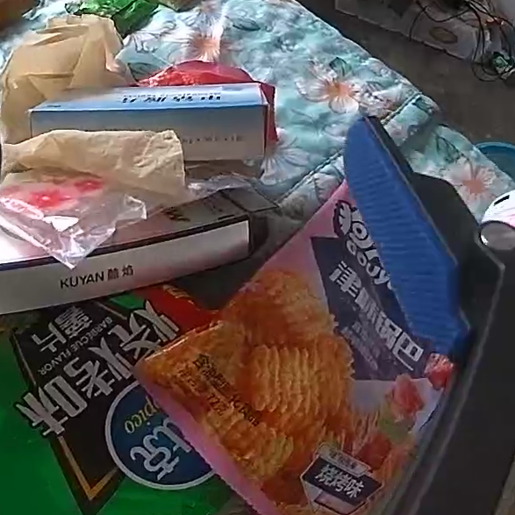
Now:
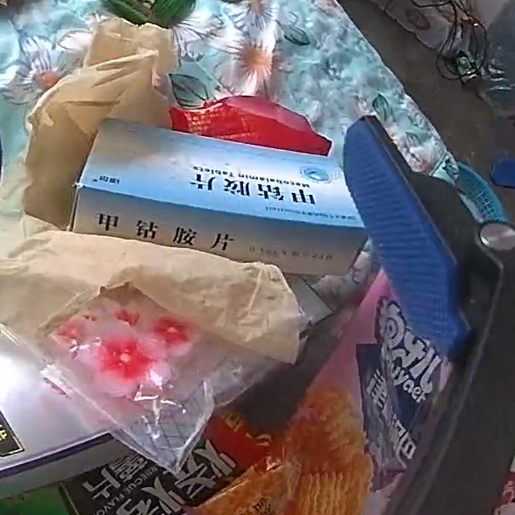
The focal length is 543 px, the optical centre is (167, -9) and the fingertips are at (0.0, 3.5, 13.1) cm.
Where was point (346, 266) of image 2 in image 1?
[262, 149]
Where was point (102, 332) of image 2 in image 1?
[31, 188]
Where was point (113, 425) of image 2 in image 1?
[36, 249]
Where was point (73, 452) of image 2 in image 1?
[7, 268]
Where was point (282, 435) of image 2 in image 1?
[225, 303]
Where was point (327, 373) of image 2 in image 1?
[278, 258]
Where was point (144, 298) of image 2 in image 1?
[66, 166]
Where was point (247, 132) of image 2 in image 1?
[185, 81]
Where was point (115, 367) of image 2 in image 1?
[36, 202]
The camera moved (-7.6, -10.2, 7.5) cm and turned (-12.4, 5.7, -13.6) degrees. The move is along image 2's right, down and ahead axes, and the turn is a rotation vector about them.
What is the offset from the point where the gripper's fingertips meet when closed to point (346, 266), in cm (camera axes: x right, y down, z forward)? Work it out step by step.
In image 1: (262, 149)
Lens distortion: too large to triangulate
Depth by eye ≈ 22.3 cm
Right of the camera ≈ 8.5 cm
Down from the camera ≈ 13.0 cm
Offset = (right, down, depth) - fingertips = (8.5, 13.0, 22.3) - (0.0, 3.5, 13.1) = (8.5, 9.5, 9.2) cm
Between the fingers? no
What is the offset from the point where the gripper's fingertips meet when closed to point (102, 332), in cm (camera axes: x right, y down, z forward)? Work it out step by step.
In image 1: (31, 188)
Lens distortion: too large to triangulate
Depth by eye ≈ 16.5 cm
Right of the camera ≈ -2.3 cm
Down from the camera ≈ 12.2 cm
Offset = (right, down, depth) - fingertips = (-2.3, 12.2, 16.5) - (0.0, 3.5, 13.1) = (-2.3, 8.7, 3.4) cm
Between the fingers? no
